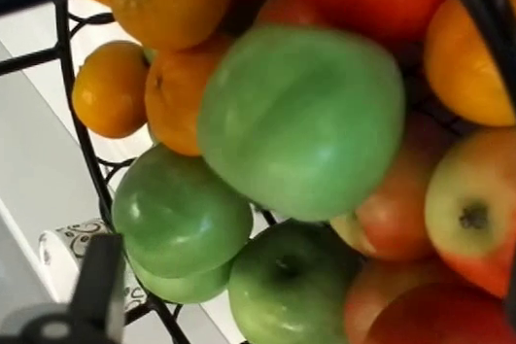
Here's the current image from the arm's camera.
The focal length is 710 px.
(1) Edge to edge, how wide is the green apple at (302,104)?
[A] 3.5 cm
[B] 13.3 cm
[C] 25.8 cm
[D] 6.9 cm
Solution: [D]
